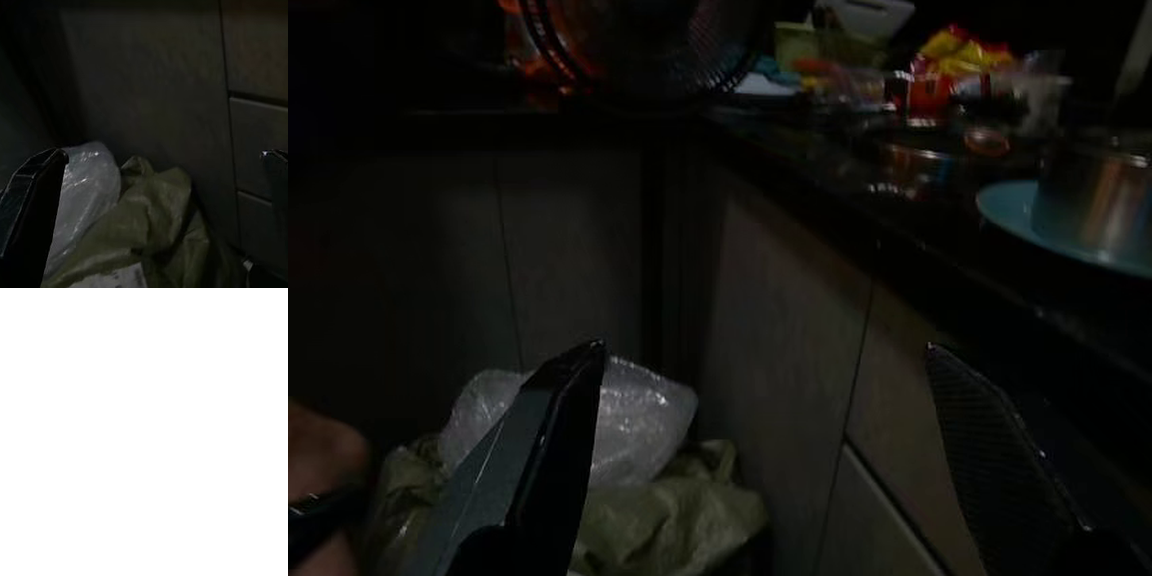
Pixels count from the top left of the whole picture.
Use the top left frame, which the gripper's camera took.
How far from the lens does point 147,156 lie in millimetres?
793

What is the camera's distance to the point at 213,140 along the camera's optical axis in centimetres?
61.2

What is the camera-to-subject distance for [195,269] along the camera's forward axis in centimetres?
59.7

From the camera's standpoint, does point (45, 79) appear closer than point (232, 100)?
No

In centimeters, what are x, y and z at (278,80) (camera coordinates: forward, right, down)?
(44.7, 18.2, -8.5)

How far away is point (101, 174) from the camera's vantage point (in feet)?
2.19

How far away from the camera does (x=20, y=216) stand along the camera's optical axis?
0.07 metres

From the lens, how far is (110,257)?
54.3cm

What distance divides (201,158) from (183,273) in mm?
215

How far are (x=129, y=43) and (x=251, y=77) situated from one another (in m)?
0.23

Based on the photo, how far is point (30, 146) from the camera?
84.8 cm

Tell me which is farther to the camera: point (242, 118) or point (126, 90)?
point (126, 90)

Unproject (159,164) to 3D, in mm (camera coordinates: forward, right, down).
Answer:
(782, 35, 46)

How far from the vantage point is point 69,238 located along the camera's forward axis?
1.968 feet

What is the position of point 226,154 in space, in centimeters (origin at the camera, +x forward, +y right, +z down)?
(61.2, 15.0, 1.9)

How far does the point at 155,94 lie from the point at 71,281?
1.157 feet

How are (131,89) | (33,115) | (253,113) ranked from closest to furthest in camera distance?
(253,113)
(131,89)
(33,115)

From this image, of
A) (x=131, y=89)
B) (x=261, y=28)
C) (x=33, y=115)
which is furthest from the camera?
(x=33, y=115)

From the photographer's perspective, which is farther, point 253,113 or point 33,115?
point 33,115

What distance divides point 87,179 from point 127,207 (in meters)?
0.10

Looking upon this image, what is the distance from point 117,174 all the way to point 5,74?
0.36 meters

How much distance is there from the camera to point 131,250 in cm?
54.7

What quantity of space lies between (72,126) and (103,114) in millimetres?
162
